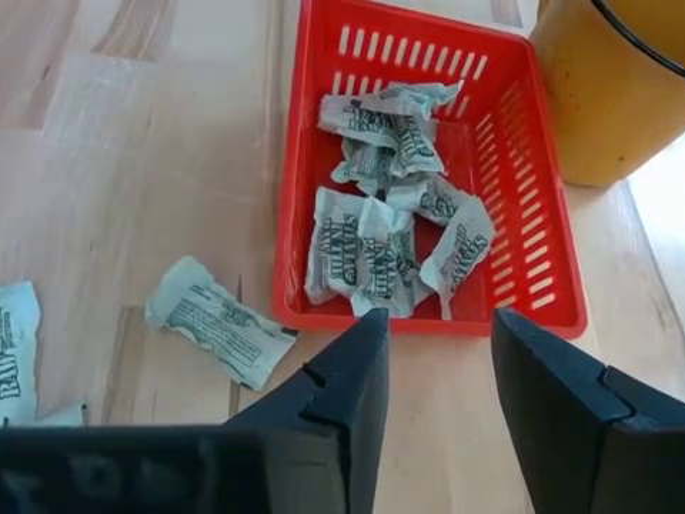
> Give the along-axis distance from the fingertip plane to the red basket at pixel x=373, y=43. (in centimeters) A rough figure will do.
Close to 15 cm.
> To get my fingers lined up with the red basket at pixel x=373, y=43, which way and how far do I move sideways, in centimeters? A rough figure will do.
Approximately 3 cm to the left.
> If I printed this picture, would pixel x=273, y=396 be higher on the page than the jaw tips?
No.
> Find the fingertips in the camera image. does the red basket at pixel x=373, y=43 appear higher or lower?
In the camera image, the red basket at pixel x=373, y=43 appears higher than the fingertips.
